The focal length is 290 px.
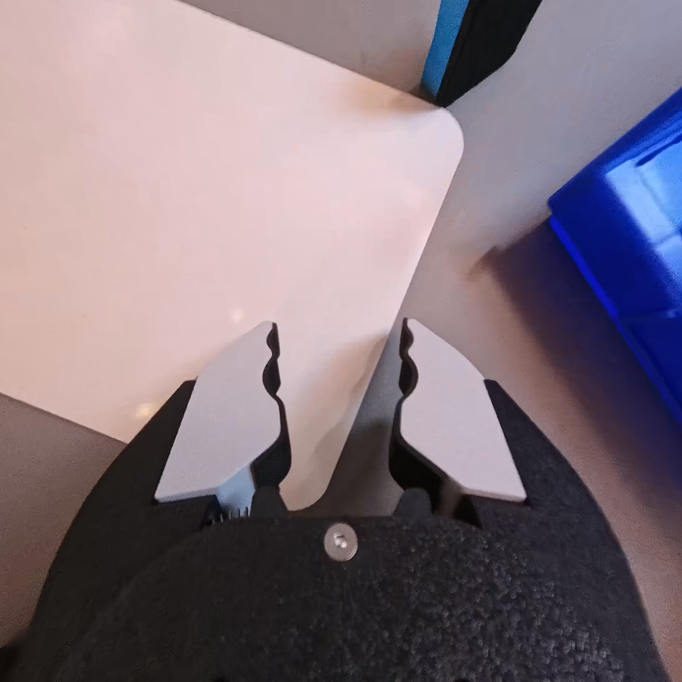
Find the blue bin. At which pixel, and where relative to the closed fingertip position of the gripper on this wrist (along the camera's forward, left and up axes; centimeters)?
[627, 239], offset (-2.8, -11.7, 3.3)

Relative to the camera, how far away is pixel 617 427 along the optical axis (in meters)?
0.156

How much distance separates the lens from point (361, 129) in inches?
6.26

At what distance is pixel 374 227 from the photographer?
15.8 cm

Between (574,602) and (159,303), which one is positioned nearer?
(574,602)

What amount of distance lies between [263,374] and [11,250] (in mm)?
176

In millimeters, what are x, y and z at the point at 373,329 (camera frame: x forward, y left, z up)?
(156, -18, 6)

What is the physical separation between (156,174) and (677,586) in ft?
1.177

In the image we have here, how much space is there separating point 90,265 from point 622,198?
0.250 metres

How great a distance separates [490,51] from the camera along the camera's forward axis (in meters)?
0.143

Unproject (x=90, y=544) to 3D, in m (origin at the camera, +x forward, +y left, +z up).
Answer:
(0.053, 0.046, -0.037)

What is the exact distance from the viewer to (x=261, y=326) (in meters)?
0.119

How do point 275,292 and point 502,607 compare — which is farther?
point 275,292

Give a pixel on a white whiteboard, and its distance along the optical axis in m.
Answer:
(203,221), 0.157 m

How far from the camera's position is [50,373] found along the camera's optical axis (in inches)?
6.06

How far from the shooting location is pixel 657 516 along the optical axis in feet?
0.505

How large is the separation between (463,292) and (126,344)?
0.186 meters

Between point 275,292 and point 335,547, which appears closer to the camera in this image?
point 335,547

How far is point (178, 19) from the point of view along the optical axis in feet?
0.524
